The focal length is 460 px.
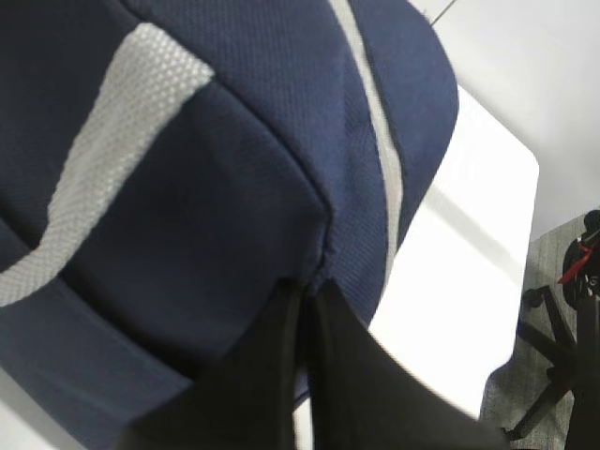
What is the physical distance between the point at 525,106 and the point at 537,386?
1092mm

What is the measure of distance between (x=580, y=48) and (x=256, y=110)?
2.223 ft

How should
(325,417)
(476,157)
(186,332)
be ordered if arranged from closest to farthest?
1. (325,417)
2. (186,332)
3. (476,157)

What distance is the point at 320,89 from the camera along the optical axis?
0.111 m

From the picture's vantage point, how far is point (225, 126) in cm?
10.4

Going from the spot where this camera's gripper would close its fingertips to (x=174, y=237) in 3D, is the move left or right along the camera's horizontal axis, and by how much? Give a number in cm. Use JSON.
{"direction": "left", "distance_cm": 3.7}

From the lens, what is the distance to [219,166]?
0.111 m

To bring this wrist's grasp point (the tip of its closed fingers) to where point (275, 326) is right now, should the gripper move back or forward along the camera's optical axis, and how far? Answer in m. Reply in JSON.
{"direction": "back", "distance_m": 0.030}

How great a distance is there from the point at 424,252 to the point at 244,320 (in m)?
0.352

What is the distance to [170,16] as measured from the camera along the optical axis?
0.102 meters

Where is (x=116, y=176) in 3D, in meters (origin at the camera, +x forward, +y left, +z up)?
(0.115, 0.045, 0.008)

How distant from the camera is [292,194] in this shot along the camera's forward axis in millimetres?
106

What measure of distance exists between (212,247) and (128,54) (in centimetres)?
5.2

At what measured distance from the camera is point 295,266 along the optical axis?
11.4cm

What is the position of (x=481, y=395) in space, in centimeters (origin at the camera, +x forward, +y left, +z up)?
(39.4, -15.4, -15.7)

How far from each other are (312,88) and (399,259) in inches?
13.56

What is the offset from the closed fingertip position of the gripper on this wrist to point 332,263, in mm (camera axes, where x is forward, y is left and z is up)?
(-9, -6, 19)

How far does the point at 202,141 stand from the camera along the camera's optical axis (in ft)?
0.355

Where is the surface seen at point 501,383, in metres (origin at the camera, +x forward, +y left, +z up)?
(1.368, -0.591, -0.513)

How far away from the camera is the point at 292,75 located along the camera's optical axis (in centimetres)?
10.6

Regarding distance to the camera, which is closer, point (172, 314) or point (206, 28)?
point (206, 28)

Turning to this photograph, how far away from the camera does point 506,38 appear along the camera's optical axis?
2.171 ft

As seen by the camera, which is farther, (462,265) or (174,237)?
(462,265)

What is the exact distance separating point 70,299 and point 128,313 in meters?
0.025

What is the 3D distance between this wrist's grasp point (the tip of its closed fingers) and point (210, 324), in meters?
0.036

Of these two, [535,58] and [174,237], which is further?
[535,58]

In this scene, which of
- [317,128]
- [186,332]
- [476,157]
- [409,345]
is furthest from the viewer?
[476,157]
